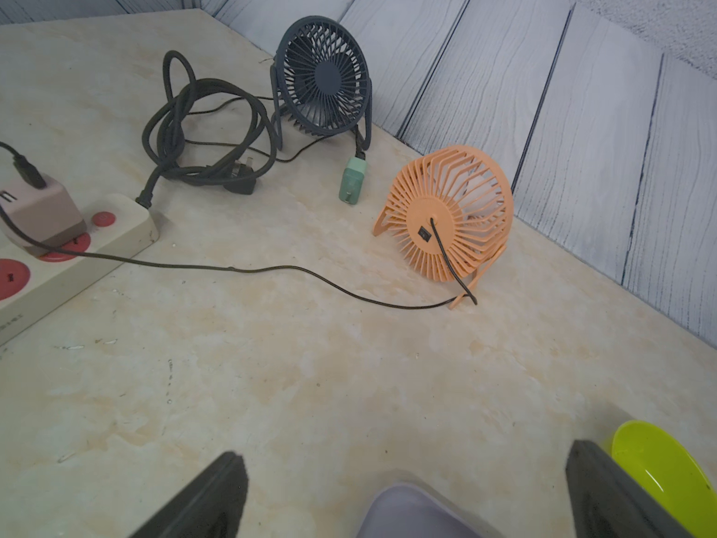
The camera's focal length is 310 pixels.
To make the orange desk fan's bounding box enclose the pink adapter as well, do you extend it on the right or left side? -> left
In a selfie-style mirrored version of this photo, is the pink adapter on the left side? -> no
